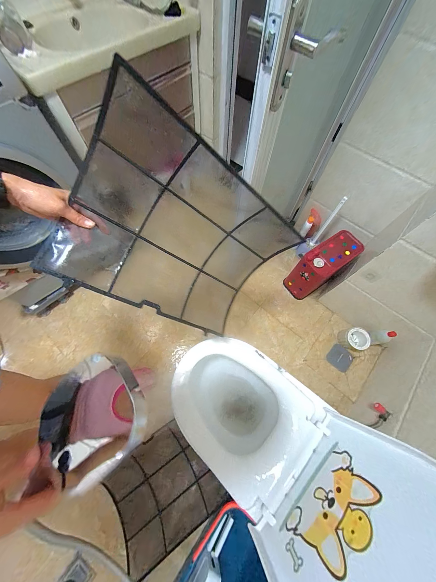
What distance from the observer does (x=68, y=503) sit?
847 mm

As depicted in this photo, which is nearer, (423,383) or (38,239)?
(423,383)

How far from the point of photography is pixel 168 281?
1169 millimetres

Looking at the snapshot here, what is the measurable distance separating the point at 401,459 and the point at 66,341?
1379 mm

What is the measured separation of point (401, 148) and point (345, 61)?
0.420 metres

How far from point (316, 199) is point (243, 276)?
2.983 feet

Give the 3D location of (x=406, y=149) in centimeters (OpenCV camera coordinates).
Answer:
(75.7, -56.8, 81.3)

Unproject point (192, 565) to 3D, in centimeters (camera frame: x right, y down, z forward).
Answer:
(-9.6, 102.2, 75.3)

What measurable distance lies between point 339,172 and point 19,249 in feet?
4.840

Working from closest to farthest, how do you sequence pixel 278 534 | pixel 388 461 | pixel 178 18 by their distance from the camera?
1. pixel 388 461
2. pixel 278 534
3. pixel 178 18

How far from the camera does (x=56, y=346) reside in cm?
108.6

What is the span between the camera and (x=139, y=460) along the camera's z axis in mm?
882

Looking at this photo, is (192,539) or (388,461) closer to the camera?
(388,461)

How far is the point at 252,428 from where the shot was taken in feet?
2.465

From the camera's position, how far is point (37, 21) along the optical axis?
0.810 meters

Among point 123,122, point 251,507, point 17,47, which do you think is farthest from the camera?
point 17,47

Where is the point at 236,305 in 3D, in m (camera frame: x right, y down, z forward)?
(0.110, 0.087, 1.209)

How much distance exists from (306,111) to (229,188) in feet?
2.455

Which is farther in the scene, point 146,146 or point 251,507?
point 251,507

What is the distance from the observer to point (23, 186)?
13.47 inches

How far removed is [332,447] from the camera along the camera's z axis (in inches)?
20.90

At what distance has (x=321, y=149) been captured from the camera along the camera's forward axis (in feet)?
3.189

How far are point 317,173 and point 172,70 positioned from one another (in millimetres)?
933
